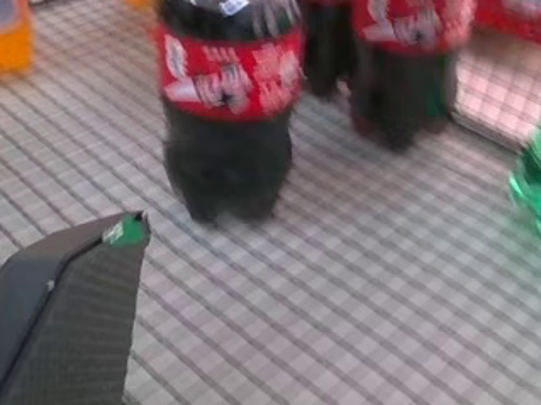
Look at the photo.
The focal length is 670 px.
Which one is deeper in the image, point x=363, y=341 or point x=68, y=133? -> point x=68, y=133
Which one is deeper in the image, point x=299, y=238 or point x=175, y=377? -> point x=299, y=238
Which one is deeper in the image, point x=394, y=121 or point x=9, y=277? -> point x=394, y=121
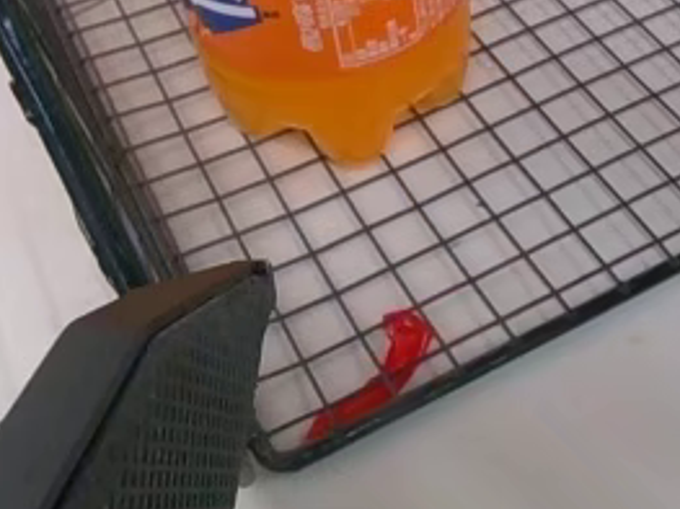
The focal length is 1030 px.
Which one is deeper in the image, point x=127, y=417 or point x=347, y=295? -> point x=347, y=295
Which one is deeper in the image, point x=259, y=158 or point x=308, y=453? -> point x=259, y=158
Which one is deeper in the image, point x=205, y=117 or point x=231, y=448? -> point x=205, y=117
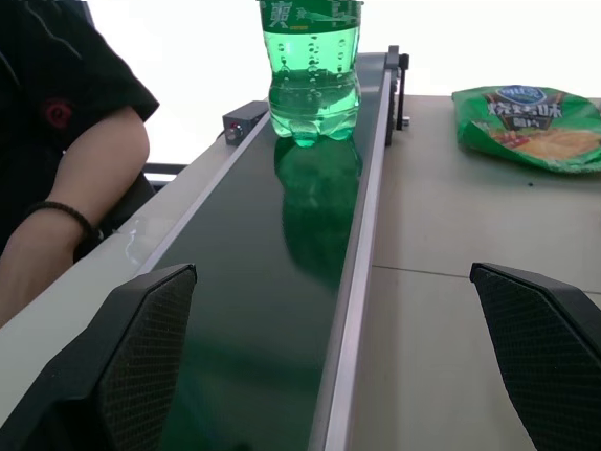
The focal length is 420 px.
Which one is deeper in the image, point x=136, y=387 or point x=582, y=256? -> point x=582, y=256
Which one is deeper in the image, point x=125, y=376 or point x=120, y=90? -> point x=120, y=90
Which one is deeper in the image, point x=151, y=382 or point x=106, y=251? -> point x=106, y=251
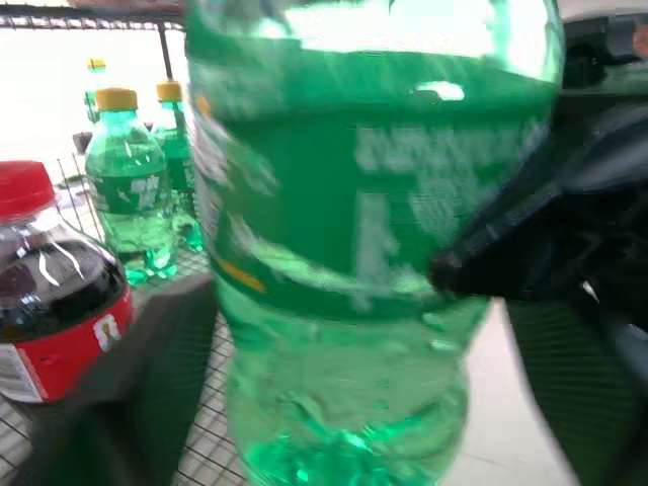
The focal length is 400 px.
Which one is deeper in the image, point x=173, y=316 or point x=123, y=116? -> point x=123, y=116
Which one is deeper in the image, point x=626, y=344 or point x=53, y=216? -> point x=53, y=216
Which one is deeper in the image, point x=53, y=210 or point x=541, y=310? -> point x=53, y=210
